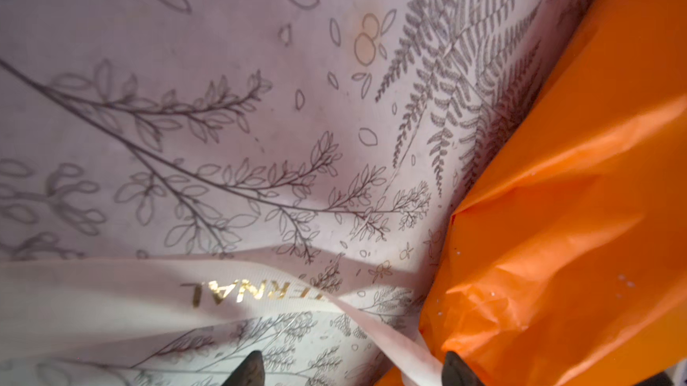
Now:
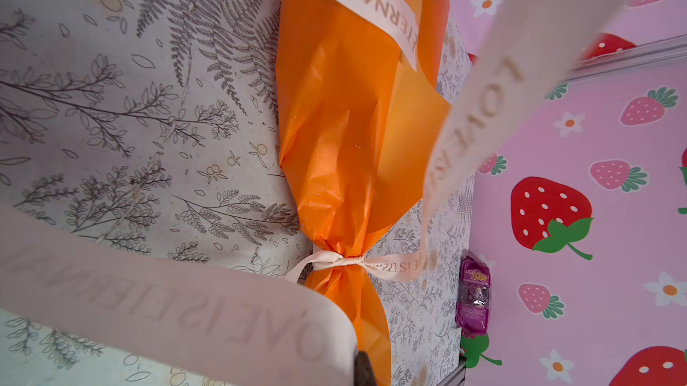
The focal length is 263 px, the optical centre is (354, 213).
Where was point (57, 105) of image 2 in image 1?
[261, 207]
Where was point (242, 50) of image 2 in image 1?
[473, 110]
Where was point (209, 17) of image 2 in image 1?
[460, 64]
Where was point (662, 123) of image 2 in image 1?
out of view
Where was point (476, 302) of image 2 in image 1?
hidden
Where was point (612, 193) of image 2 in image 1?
out of view
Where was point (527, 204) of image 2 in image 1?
hidden
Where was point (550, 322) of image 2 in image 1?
out of view
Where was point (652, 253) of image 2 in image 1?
out of view
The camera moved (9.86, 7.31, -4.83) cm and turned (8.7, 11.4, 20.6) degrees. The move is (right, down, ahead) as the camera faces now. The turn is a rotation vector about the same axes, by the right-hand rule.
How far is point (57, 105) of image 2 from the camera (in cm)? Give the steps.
Match in image 1: (261, 207)
Lens distortion: small
Without the rotation = (261, 207) rotated by (-8.7, -11.4, -20.6) degrees = (207, 295)
Disparity in y = 295 - 105 = 190 px
Pixels from centre = 295 - 213 = 82 px
Depth = (focal length * move down - pixels from centre * move ahead) / disparity = (263 * 7.31 - 82 * (-4.83)) / 190 = (1922.53 - (-396.06)) / 190 = 2318.59 / 190 = 12.2 cm
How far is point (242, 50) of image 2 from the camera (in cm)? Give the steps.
Match in image 1: (473, 110)
Lens distortion: small, but non-square pixels can throw off triangulation
Depth by eye ~ 19.6 cm
